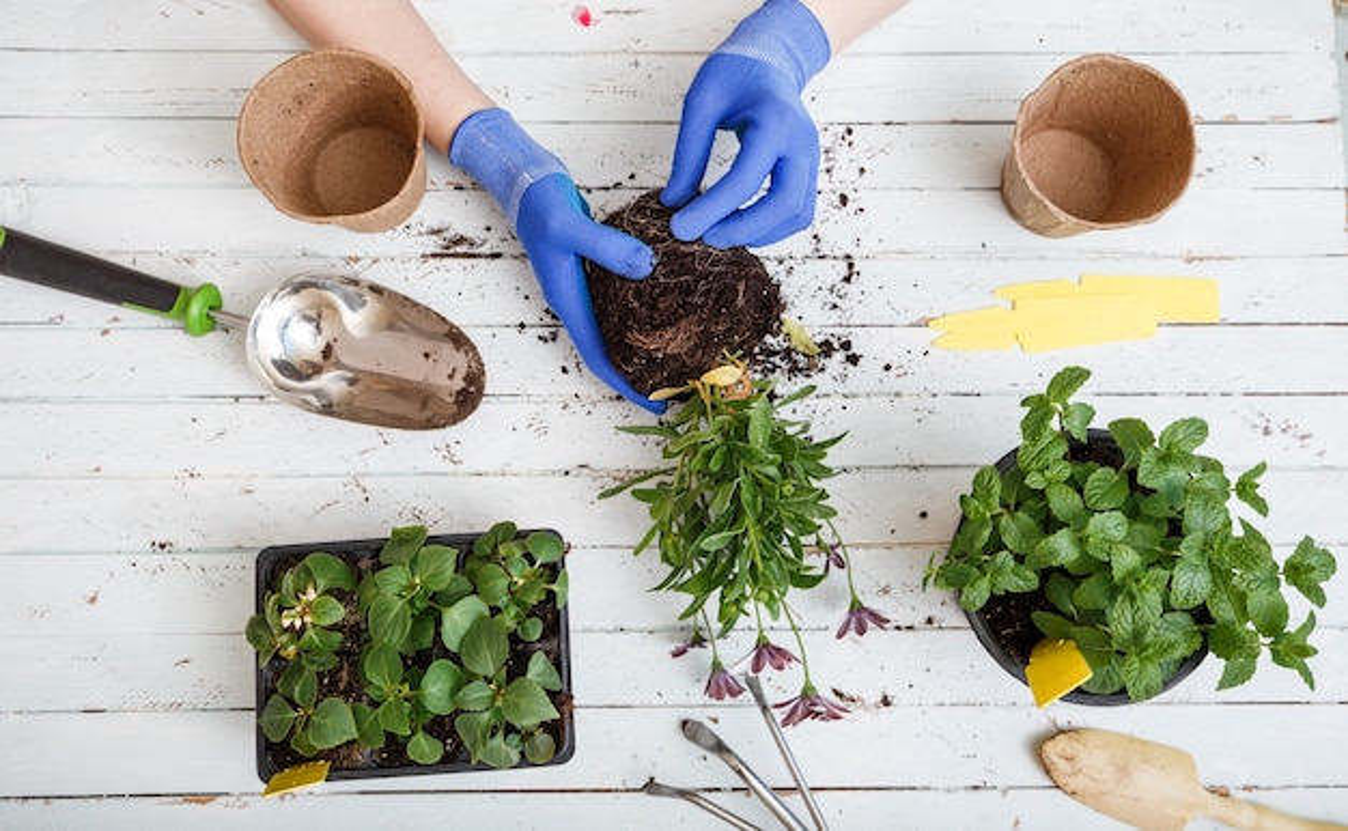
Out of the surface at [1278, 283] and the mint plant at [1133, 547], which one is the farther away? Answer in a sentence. The surface at [1278, 283] lies farther out.
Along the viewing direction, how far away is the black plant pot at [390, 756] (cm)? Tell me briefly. 74.2 cm or so.
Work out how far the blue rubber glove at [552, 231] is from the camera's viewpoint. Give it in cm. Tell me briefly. Roughly 77.6 cm from the viewpoint.
